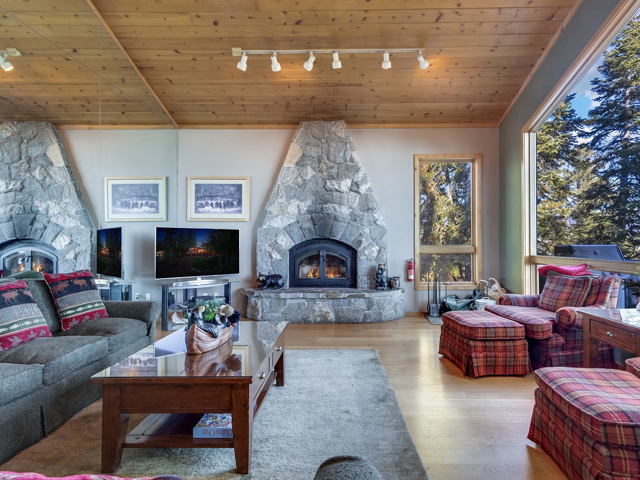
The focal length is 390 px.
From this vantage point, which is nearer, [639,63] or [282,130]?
[639,63]

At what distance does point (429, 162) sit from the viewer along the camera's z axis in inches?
224

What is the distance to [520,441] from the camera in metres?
2.09

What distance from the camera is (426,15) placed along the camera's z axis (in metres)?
3.90

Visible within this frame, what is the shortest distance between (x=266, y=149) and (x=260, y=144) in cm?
11

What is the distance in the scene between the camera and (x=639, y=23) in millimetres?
3081

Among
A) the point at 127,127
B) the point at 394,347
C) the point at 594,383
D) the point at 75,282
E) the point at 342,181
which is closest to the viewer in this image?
the point at 594,383

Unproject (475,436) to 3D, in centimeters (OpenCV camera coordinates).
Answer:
(86, 108, 213)

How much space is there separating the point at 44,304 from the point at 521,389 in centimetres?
357

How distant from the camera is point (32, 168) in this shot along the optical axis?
3099 mm

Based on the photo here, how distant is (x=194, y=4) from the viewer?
3.78 metres

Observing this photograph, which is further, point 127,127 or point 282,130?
point 282,130

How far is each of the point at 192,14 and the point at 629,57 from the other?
3982 mm

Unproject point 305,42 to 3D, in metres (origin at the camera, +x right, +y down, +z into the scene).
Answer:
(-0.16, -2.15, 4.20)

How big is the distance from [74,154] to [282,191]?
2.55 meters

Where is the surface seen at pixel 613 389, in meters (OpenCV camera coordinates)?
(1.32, 0.67, 1.74)

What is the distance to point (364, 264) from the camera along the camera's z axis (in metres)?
5.51

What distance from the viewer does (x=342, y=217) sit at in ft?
18.1

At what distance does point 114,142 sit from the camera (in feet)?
14.4

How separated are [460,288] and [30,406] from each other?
200 inches

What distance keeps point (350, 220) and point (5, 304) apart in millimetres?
3994

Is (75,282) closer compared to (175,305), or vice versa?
(75,282)

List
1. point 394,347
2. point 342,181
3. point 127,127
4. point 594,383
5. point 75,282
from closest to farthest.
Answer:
point 594,383 → point 75,282 → point 394,347 → point 127,127 → point 342,181
